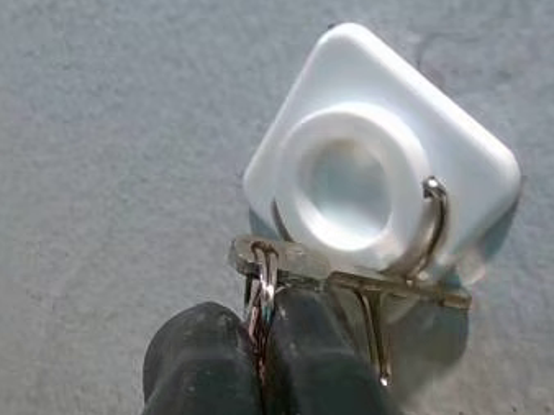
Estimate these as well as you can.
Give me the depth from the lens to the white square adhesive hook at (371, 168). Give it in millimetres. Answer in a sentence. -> In camera coordinates, the white square adhesive hook at (371, 168) has a depth of 115 mm.
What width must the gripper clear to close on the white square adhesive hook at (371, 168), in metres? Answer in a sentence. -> The real width of the white square adhesive hook at (371, 168) is roughly 0.042 m.
